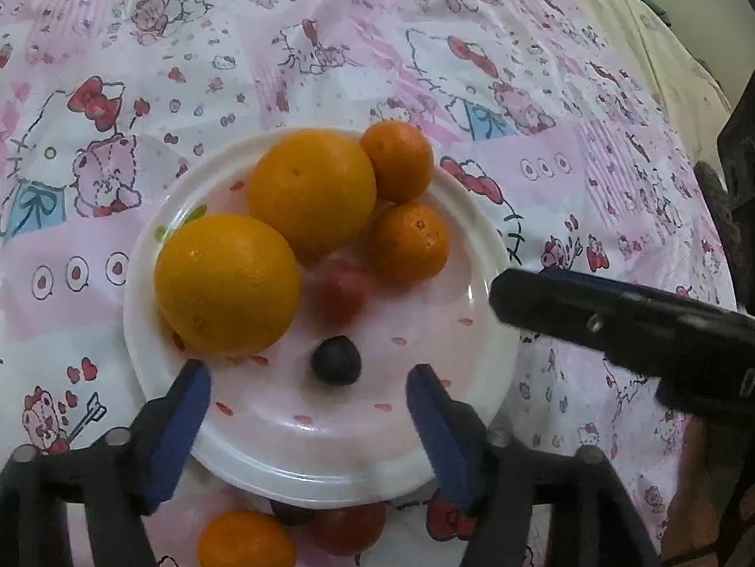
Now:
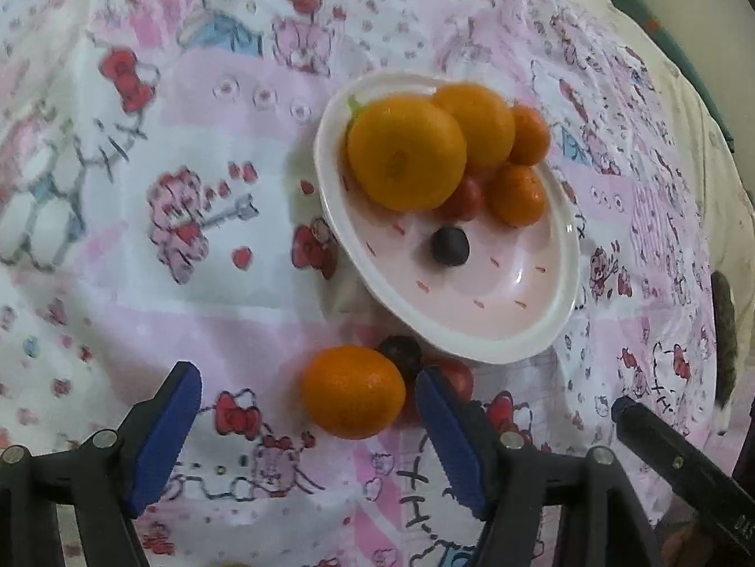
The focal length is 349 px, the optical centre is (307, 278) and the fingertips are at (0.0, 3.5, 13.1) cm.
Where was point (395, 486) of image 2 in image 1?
out of view
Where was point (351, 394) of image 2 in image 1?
[236, 563]
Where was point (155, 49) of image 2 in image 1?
out of view
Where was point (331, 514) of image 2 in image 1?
out of view
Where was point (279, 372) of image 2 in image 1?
[187, 541]
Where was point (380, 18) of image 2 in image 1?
[188, 86]
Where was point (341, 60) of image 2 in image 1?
[150, 174]
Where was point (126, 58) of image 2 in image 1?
out of view
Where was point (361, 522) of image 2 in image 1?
out of view
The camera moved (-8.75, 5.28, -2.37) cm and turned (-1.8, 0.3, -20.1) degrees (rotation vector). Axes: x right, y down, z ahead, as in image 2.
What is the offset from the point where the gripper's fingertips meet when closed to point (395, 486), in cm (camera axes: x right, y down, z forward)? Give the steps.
Match in image 1: out of view, so can't triangulate
Depth by eye ≈ 15.4 cm
Right of the camera ≈ 4.6 cm
Down from the camera ≈ 10.8 cm
From the fingertips = (right, down, depth) - fingertips = (4.6, 10.8, 15.4) - (0.0, 3.5, 13.1) = (4.6, 7.3, 2.3) cm
Between the fingers? no
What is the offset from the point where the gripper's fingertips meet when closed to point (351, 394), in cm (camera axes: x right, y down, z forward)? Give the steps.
Match in image 1: (236, 563)
Lens distortion: too large to triangulate
Depth by eye ≈ 13.0 cm
Right of the camera ≈ 1.7 cm
Down from the camera ≈ 4.5 cm
From the fingertips = (right, down, depth) - fingertips = (1.7, 4.5, 13.0) - (0.0, 3.5, 13.1) = (1.7, 1.0, -0.1) cm
Between the fingers? yes
